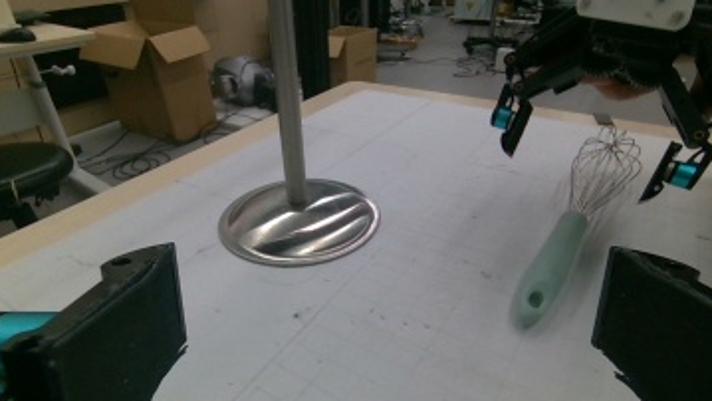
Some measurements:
Operator: To make the centring error on the mint-green handle worse, should the camera be rotated left or right?
Robot: left
Operator: Turn the image a quarter turn counterclockwise. Which of the whisk or the mint-green handle would then be further left?
Robot: the whisk
Operator: If paint floods the photo upward from the bottom, does the whisk stay clear of it longer than the mint-green handle?
Robot: yes
